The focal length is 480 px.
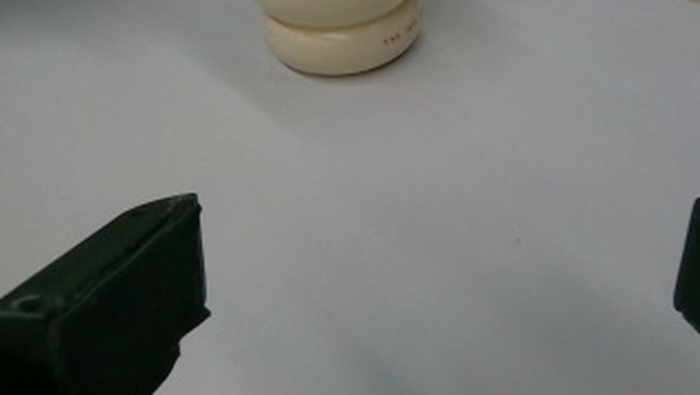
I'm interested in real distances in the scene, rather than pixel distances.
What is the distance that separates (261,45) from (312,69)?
0.204ft

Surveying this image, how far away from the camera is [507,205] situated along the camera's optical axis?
0.694ft

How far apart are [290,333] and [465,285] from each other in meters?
0.07

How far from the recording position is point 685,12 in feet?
0.96

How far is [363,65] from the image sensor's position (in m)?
0.28

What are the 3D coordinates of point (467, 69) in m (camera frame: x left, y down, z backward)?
(-0.071, -0.077, -0.282)

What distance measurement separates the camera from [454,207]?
0.22m

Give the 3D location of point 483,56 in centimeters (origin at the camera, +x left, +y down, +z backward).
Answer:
(-8.3, -8.7, -28.9)

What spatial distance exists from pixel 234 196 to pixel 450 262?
0.11 metres

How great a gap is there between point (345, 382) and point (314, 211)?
8.1 cm

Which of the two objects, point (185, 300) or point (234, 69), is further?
point (234, 69)

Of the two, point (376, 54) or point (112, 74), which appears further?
point (112, 74)

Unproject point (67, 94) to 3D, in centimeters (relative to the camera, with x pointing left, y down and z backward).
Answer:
(18.0, -6.7, -32.2)

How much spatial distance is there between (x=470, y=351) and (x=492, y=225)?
58 mm

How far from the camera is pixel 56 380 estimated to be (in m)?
0.06

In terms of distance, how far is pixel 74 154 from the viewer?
0.28 meters

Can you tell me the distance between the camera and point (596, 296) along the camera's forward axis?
0.18m

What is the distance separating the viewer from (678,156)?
0.21 meters

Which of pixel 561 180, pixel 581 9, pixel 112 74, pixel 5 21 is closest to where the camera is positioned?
pixel 561 180

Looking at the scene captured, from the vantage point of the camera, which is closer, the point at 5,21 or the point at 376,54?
the point at 376,54

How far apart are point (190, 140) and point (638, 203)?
0.23m

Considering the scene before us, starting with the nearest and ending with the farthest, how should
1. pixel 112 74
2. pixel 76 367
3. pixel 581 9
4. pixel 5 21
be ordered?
pixel 76 367 → pixel 581 9 → pixel 112 74 → pixel 5 21

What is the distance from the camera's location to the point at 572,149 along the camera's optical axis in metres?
0.23
